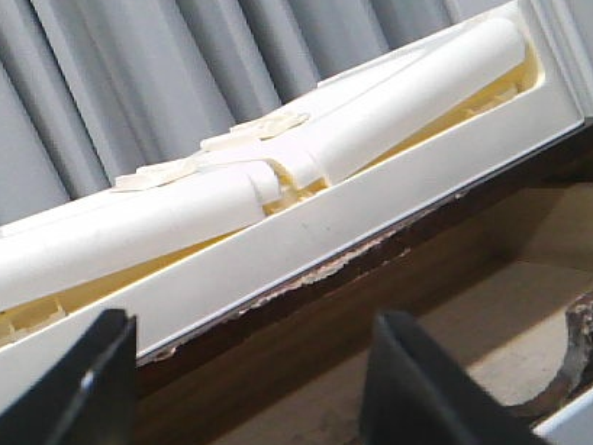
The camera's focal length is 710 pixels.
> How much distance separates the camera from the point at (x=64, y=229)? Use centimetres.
About 28.5 centimetres.
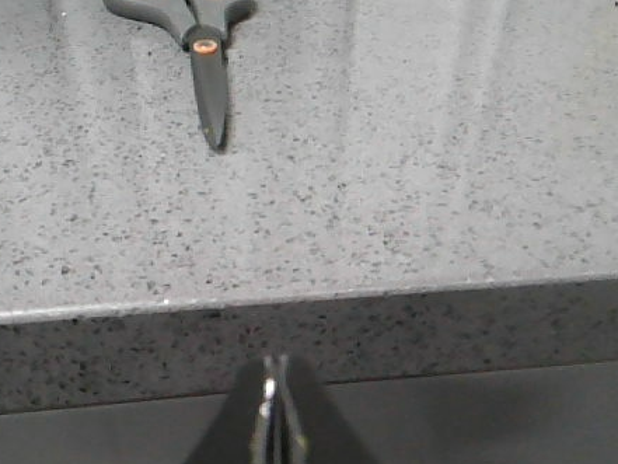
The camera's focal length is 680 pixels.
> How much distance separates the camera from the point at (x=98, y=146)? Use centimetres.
About 25.8 centimetres.
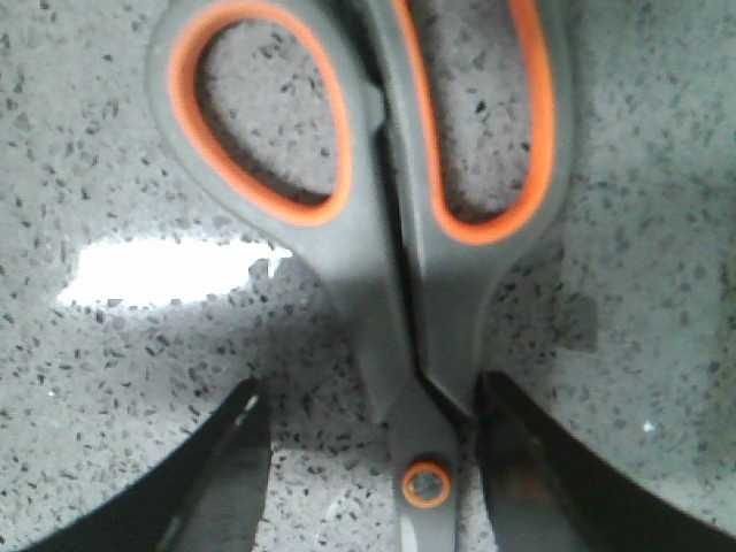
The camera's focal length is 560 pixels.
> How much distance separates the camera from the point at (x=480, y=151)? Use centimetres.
About 11.6 centimetres.
